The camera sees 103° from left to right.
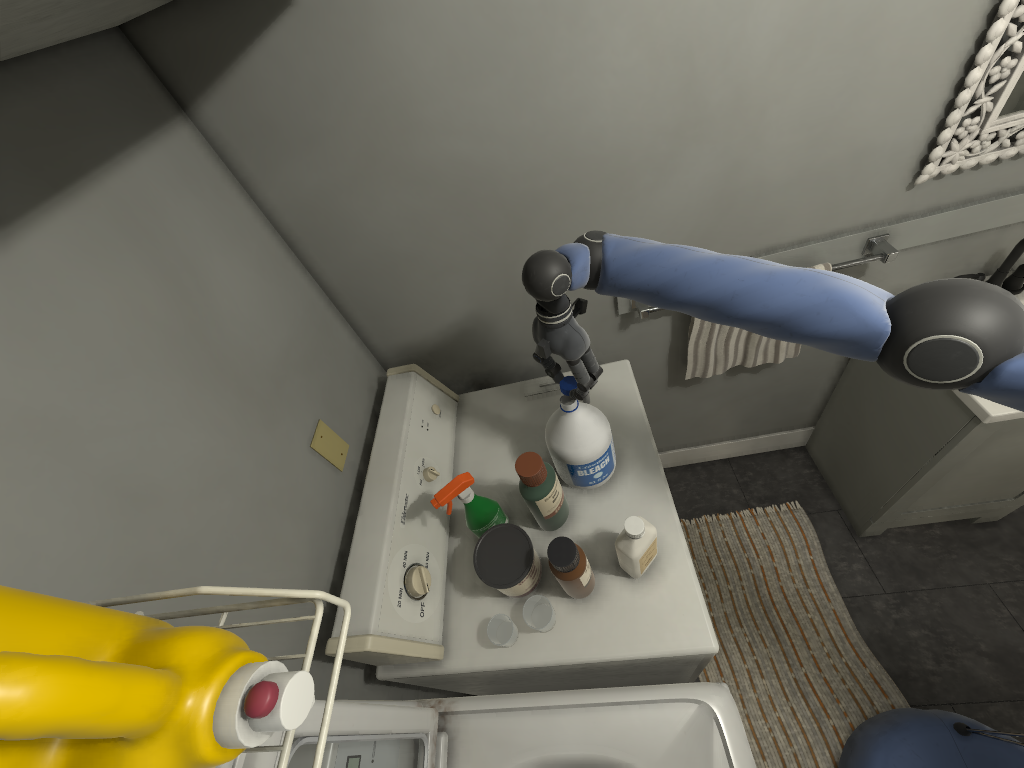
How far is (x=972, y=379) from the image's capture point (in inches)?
15.97

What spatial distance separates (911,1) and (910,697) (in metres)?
1.801

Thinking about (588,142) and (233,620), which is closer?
(233,620)

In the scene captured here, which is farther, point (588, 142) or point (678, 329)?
point (678, 329)

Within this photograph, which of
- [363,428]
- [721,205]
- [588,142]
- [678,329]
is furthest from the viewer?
[678,329]

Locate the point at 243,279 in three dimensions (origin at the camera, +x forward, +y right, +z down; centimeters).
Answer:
(84.1, -55.7, -21.7)

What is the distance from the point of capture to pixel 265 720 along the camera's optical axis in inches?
9.53

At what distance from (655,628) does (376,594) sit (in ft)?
1.792

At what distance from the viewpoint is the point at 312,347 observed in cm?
101.3

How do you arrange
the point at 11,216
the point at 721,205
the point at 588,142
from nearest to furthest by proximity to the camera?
the point at 11,216
the point at 588,142
the point at 721,205

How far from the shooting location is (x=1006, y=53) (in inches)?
30.02

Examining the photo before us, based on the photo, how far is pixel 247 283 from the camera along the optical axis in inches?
33.46

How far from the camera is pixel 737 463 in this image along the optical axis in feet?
6.026

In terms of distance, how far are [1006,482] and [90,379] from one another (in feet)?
7.216

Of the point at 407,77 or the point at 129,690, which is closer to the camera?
the point at 129,690

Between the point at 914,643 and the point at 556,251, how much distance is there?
1774 mm

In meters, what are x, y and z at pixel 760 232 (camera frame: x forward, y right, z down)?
(1.023, 0.627, -0.382)

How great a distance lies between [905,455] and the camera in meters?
1.215

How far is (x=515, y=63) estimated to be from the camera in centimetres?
74.6

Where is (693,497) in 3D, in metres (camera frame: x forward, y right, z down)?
(1.796, 0.804, 0.503)

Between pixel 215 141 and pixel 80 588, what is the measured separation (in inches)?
32.12

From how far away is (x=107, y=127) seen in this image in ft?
2.088

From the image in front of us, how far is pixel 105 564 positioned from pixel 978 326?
1.016 metres
